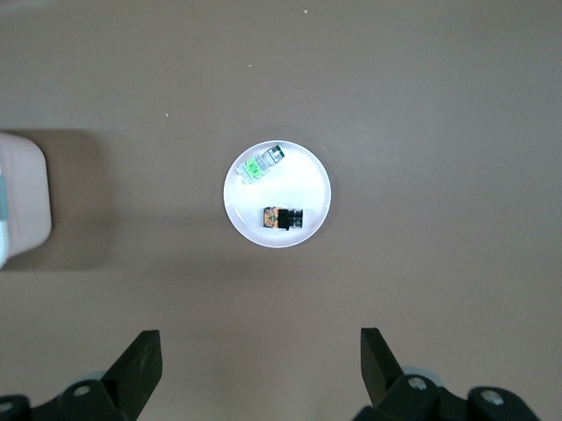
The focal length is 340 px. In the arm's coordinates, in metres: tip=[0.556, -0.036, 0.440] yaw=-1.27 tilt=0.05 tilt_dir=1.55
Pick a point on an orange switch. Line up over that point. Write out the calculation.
Orange switch: pixel (283, 218)
Going straight down, the gripper lands at: (286, 222)
Error right in the image ≈ -0.006 m
Error up in the image ≈ 0.006 m
Image right, in the arm's axes = (cos(yaw), sin(yaw)) = (cos(-1.27), sin(-1.27)) = (0.296, -0.955)
Image up, in the arm's axes = (-sin(yaw), cos(yaw)) = (0.955, 0.296)
Move = error right × image right + error up × image up = -0.006 × (0.296, -0.955) + 0.006 × (0.955, 0.296) = (0.004, 0.008) m
Target = tip + move = (0.556, -0.036) + (0.004, 0.008) = (0.560, -0.028) m
Distance to move = √(0.004² + 0.008²) = 0.009 m
Lined up before the move (within 0.02 m)? 0.009 < 0.02, so yes
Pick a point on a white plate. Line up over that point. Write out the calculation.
White plate: pixel (318, 203)
Going straight down, the gripper lands at: (286, 222)
Error right in the image ≈ 0.054 m
Error up in the image ≈ 0.030 m
Image right, in the arm's axes = (cos(yaw), sin(yaw)) = (cos(-1.27), sin(-1.27)) = (0.296, -0.955)
Image up, in the arm's axes = (-sin(yaw), cos(yaw)) = (0.955, 0.296)
Move = error right × image right + error up × image up = 0.054 × (0.296, -0.955) + 0.030 × (0.955, 0.296) = (0.045, -0.043) m
Target = tip + move = (0.556, -0.036) + (0.045, -0.043) = (0.601, -0.079) m
Distance to move = √(0.045² + (-0.043)²) = 0.062 m
Lined up before the move (within 0.02 m)? 0.062 ≥ 0.02, so no
